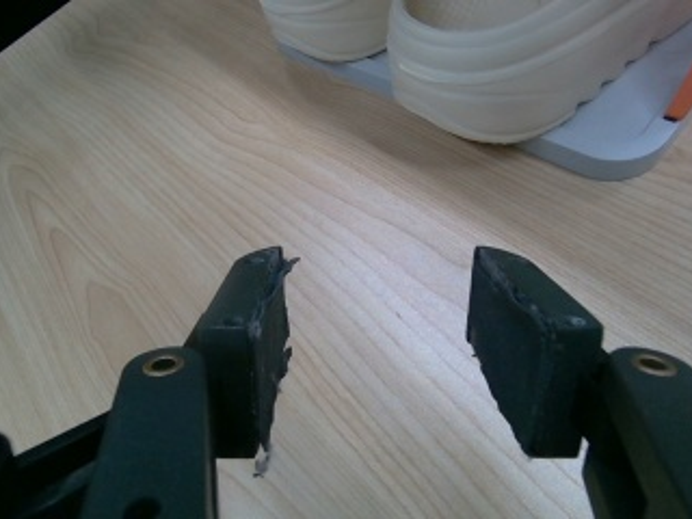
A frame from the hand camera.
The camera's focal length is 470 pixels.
The depth of the surface at (360, 204) is 23 centimetres.
The estimated depth of the surface at (236, 437) from the camera is 8 centimetres.
Measured from the camera, the farther of the surface at (310, 180) and the surface at (225, 100) is the surface at (225, 100).
From the lens, the surface at (416, 120) is about 24 centimetres away.
The surface at (362, 169) appears at a camera distance of 24 centimetres.
As far as I can tell, the surface at (520, 470) is 15 centimetres from the camera.
The surface at (310, 180) and the surface at (360, 204) sit about 3 centimetres from each other.
